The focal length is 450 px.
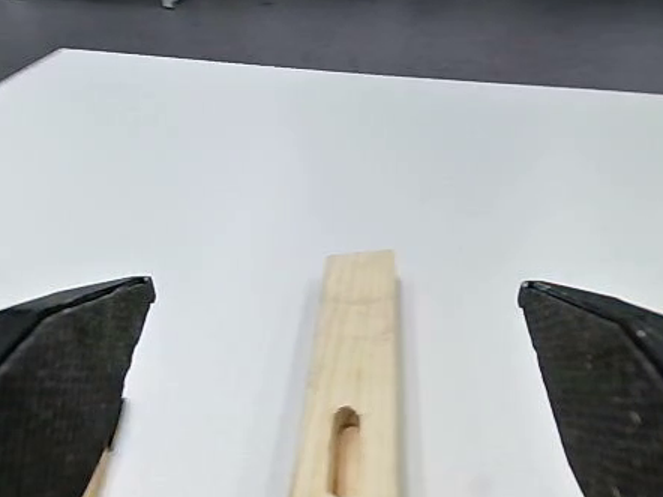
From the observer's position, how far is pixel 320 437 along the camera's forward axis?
167mm

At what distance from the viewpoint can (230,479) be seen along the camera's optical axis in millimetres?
180

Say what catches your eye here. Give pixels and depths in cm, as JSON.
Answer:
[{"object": "loose leg", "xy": [351, 410], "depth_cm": 17.6}]

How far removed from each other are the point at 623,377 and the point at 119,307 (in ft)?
0.291

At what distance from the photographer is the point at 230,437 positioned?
0.194m

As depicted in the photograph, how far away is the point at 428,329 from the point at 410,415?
0.051 metres

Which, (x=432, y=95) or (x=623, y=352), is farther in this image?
(x=432, y=95)

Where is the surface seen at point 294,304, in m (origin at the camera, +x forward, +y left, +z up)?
(0.255, 0.021, -0.031)

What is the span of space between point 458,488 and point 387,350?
2.41 inches

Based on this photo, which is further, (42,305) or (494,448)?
(494,448)

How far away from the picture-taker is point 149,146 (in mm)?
395

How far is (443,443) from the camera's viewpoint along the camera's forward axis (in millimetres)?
193

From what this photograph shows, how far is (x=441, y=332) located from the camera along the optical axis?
23.9 centimetres

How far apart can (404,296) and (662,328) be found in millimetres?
194

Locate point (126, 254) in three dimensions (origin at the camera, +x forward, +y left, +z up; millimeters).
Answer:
(293, 129, -4)

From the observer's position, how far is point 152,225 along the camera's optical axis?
314 millimetres

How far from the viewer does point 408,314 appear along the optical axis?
0.248m

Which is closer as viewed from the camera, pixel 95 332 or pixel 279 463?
pixel 95 332
